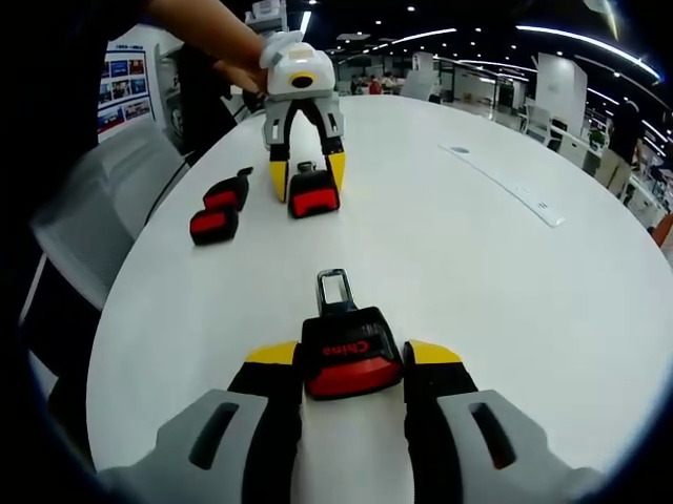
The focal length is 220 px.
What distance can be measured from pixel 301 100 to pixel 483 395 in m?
0.311

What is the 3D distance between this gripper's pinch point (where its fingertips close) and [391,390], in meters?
0.037

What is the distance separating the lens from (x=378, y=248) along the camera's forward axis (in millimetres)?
189

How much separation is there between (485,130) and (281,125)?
0.702m

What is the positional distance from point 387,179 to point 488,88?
693.0 cm

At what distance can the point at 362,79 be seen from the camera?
15.808 feet

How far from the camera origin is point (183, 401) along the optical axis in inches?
3.53

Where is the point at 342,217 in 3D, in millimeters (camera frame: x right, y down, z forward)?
(-2, -29, 227)

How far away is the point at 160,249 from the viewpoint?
0.213 metres

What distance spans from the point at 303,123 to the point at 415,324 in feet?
2.443

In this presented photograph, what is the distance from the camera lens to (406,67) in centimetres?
466.5

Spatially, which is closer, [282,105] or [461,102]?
[282,105]

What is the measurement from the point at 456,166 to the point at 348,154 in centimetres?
19.1

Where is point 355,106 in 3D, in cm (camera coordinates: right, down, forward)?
(5.7, -66.3, 90.5)

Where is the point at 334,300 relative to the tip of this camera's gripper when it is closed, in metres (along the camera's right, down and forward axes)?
(-0.010, -0.024, 0.024)

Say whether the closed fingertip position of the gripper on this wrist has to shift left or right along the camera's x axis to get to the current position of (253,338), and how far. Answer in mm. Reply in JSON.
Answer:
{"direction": "left", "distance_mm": 64}

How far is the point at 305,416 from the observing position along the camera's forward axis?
93 millimetres

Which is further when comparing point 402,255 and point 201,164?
point 201,164

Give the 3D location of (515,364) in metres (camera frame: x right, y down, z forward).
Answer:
(0.113, 0.078, 0.097)

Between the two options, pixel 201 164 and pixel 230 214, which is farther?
pixel 201 164

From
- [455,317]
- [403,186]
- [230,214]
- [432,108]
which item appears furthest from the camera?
[432,108]

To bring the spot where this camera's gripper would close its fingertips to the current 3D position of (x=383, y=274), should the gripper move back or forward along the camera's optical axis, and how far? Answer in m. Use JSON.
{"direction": "forward", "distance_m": 0.042}

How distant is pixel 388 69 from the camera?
4875 mm

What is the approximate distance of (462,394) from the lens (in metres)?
0.056

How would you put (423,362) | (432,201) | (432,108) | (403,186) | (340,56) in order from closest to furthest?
(423,362) → (432,201) → (403,186) → (432,108) → (340,56)

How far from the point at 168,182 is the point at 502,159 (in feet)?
2.497

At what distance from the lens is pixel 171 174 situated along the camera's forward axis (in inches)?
15.74
